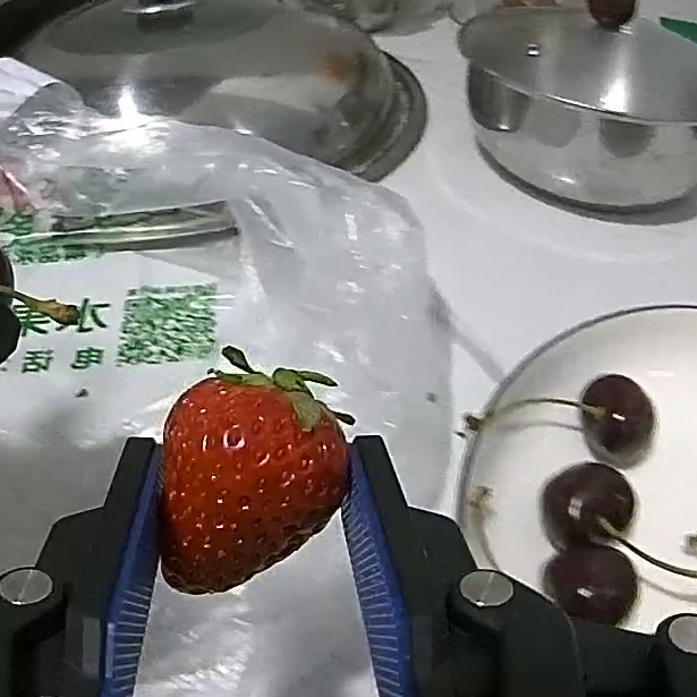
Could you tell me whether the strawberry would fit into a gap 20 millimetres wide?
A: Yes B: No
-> B
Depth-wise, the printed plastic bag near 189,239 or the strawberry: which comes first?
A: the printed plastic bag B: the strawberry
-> B
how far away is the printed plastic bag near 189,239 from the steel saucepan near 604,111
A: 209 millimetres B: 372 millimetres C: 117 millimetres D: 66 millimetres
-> A
